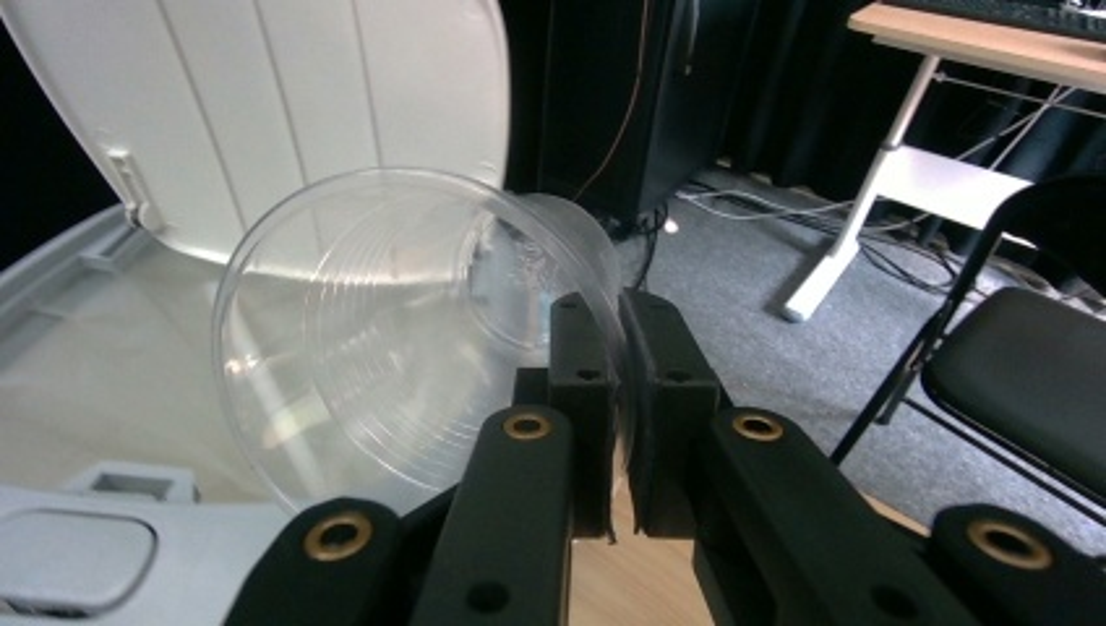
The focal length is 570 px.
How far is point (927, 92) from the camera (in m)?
1.550
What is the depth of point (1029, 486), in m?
1.157
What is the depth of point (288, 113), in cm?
20.9
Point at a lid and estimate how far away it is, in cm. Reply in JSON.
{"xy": [228, 100], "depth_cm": 20.7}
